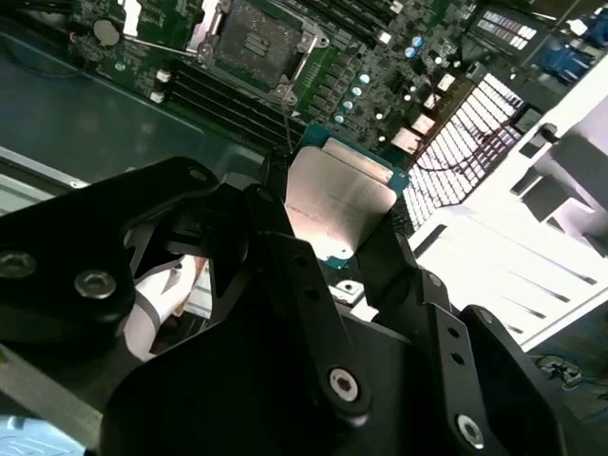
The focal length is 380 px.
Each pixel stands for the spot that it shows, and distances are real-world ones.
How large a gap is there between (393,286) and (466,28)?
265mm

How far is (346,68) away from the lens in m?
0.32

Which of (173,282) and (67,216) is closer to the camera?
(67,216)

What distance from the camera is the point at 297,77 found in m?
0.32

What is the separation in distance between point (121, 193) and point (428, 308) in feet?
0.27

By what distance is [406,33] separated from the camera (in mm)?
300

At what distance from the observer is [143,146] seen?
0.29 metres

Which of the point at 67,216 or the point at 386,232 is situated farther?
the point at 386,232

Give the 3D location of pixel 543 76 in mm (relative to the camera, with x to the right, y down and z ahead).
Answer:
(137, -85, 211)

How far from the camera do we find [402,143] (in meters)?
0.33

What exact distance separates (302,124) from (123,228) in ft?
0.96

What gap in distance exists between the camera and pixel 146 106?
0.34 m

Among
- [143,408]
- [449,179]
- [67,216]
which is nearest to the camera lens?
[143,408]

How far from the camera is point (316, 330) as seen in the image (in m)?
0.07

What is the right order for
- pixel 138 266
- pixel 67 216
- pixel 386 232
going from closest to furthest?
pixel 67 216 < pixel 138 266 < pixel 386 232

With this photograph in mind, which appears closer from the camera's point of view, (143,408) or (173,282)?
(143,408)

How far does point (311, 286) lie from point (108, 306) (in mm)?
38

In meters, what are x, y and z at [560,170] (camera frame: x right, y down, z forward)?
(0.263, -0.057, 0.380)

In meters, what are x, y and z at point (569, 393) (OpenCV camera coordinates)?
(1.492, 0.937, 2.081)

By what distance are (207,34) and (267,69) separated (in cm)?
5.5

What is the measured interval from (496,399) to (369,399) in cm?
5.0

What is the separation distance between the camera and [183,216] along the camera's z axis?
0.10m

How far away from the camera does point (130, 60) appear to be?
32.5cm
